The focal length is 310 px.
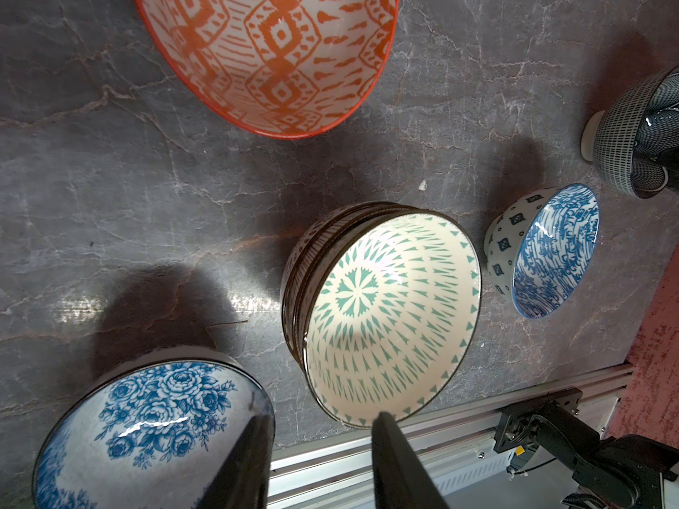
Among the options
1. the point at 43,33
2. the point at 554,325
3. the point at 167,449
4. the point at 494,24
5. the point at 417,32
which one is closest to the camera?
the point at 43,33

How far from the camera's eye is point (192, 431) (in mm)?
210

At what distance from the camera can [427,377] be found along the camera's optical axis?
19.5 centimetres

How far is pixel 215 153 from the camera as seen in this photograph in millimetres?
181

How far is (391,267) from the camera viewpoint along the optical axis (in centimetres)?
21.4

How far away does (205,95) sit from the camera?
0.123m

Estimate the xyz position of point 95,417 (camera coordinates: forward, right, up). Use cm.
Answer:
(16.9, -14.2, -8.8)

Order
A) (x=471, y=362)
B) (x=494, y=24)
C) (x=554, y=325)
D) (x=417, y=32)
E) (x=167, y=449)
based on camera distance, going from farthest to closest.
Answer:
(x=554, y=325), (x=471, y=362), (x=494, y=24), (x=417, y=32), (x=167, y=449)

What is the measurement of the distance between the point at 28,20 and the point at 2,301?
130 mm

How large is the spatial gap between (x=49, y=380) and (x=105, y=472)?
0.061 m

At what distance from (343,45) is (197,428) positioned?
250 millimetres

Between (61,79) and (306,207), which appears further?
(306,207)

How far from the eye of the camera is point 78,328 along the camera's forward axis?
0.171 meters

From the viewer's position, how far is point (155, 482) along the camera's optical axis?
0.193 metres

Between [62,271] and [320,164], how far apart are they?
165 mm

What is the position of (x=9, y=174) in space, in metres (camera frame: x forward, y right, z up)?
(0.140, -0.161, 0.036)

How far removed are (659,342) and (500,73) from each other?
66.3cm

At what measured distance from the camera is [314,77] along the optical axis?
0.579ft

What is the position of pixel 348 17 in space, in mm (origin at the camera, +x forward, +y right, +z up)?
(168, 4, 121)

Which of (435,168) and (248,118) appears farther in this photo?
(435,168)

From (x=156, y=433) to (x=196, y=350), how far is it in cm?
8.5

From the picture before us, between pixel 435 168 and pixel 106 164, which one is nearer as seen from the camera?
pixel 106 164

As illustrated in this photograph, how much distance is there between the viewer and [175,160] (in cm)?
17.2
